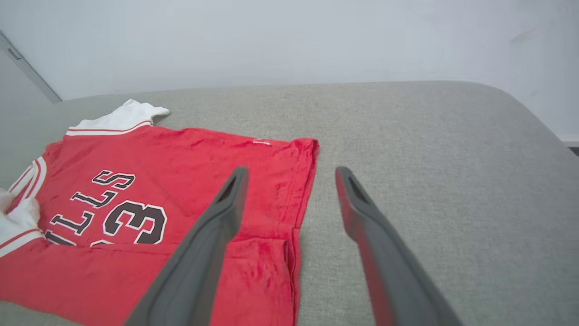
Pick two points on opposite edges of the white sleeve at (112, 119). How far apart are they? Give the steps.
Physical size: about 16.3 cm
Opposite edges: (66, 134), (158, 106)
Apparent size = sqrt((158 - 66)^2 + (134 - 106)^2) = 96 px
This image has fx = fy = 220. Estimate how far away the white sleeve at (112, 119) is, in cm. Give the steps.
Distance from the camera = focal length * physical size / apparent size = 220 * 16.3 / 96 = 37.4 cm
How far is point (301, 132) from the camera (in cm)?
31.6
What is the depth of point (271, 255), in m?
0.19
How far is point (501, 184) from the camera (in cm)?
23.3
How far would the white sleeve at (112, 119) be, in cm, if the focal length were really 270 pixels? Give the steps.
Distance from the camera = focal length * physical size / apparent size = 270 * 16.3 / 96 = 45.8 cm
